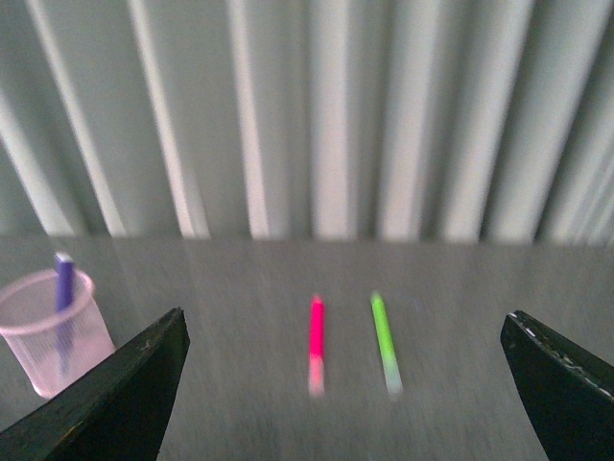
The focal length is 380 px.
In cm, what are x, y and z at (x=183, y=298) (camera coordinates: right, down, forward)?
(-17.2, 8.7, 52.9)

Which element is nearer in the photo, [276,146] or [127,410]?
[127,410]

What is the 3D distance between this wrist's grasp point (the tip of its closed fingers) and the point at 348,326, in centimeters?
38.6

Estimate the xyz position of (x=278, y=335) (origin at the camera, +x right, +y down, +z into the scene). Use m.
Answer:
(-0.035, 0.121, 0.461)

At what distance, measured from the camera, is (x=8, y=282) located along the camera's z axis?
0.57 meters

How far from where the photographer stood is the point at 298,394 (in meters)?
0.39

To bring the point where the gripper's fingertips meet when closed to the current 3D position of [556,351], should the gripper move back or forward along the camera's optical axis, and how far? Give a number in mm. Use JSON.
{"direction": "back", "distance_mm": 21}

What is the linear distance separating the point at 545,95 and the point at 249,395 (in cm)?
53.6

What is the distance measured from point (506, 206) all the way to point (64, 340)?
62.3 centimetres

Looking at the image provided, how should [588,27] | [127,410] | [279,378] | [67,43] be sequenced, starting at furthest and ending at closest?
[67,43] → [588,27] → [279,378] → [127,410]

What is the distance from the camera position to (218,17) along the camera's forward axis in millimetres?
512

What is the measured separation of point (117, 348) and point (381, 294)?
1.116 ft

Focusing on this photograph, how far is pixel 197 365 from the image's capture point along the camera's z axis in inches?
16.66

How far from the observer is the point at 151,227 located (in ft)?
2.30

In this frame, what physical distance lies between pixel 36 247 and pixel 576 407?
0.77 m

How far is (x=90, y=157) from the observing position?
1.916ft

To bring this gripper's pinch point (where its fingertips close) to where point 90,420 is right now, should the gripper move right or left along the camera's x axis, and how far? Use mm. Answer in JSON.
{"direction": "left", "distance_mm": 45}

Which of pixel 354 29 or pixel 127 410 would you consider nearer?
pixel 127 410

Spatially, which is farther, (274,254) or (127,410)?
(274,254)

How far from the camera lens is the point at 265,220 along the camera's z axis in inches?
25.27

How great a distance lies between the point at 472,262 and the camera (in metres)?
0.60

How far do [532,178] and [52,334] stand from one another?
2.095 feet

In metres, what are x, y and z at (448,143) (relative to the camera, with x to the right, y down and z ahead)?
(0.220, -0.143, 0.595)

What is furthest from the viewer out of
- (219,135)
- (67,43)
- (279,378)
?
(219,135)

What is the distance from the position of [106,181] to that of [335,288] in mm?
400

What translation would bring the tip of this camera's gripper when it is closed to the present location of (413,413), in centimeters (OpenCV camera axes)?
(9.5, 15.0, 26.8)

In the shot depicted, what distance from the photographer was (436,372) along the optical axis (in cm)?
40.9
